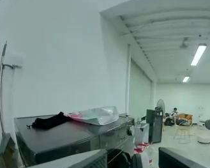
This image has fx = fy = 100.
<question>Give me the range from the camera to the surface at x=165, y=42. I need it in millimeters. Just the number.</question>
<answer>2215</answer>
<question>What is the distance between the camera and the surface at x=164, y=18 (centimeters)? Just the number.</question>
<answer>151.5</answer>
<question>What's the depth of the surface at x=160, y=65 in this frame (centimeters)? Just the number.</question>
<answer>361.7</answer>
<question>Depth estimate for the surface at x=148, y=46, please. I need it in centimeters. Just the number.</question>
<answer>261.0</answer>
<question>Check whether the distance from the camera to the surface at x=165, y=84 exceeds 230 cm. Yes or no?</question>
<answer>Yes</answer>
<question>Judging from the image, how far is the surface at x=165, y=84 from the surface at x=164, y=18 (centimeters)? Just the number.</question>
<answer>427.9</answer>
